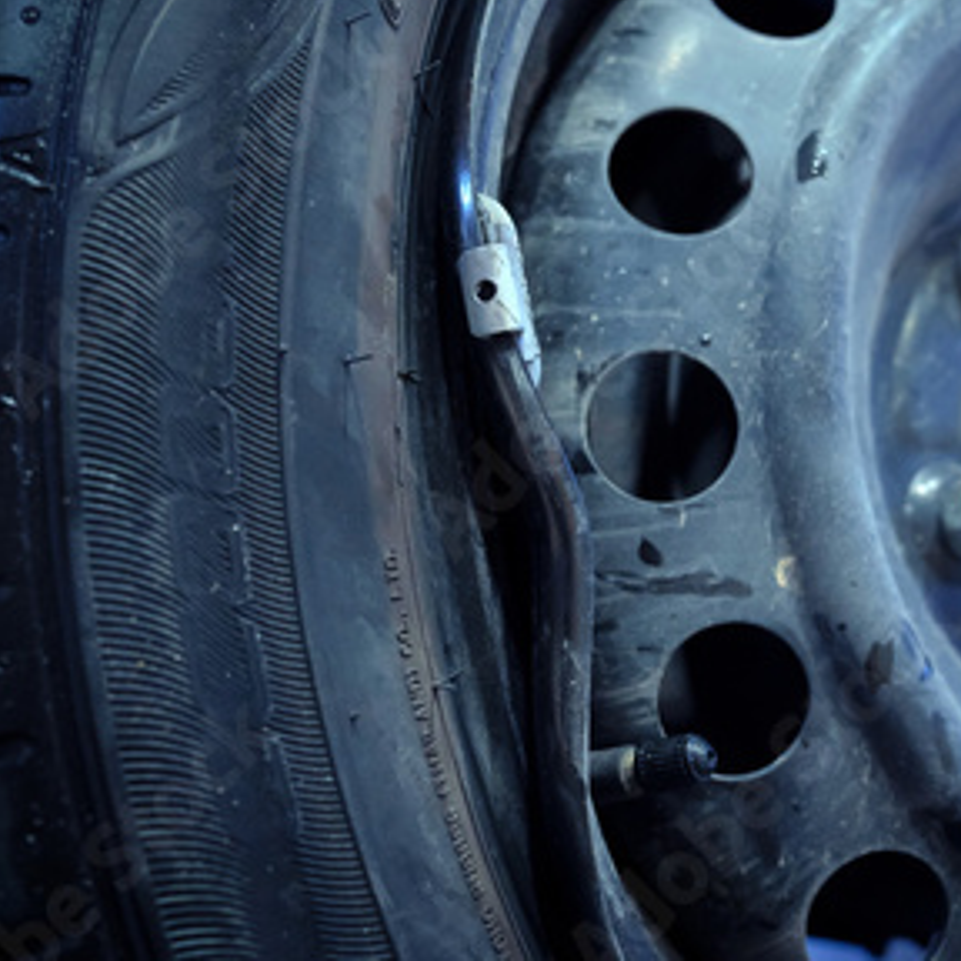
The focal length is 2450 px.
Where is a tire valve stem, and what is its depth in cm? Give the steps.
Pixel: (649, 769)
Edge pixels: (588, 779), (715, 752)
Span in pixels = √((715 − 588)² + (779 − 752)²) = 130 px
Real span ≈ 2.7 cm
Distance from the camera = focal length × real span / span in pixels = 2450 × 2.7 / 130 = 50.9 cm
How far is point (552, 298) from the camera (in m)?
0.556
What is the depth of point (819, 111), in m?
0.578
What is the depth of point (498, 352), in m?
0.499
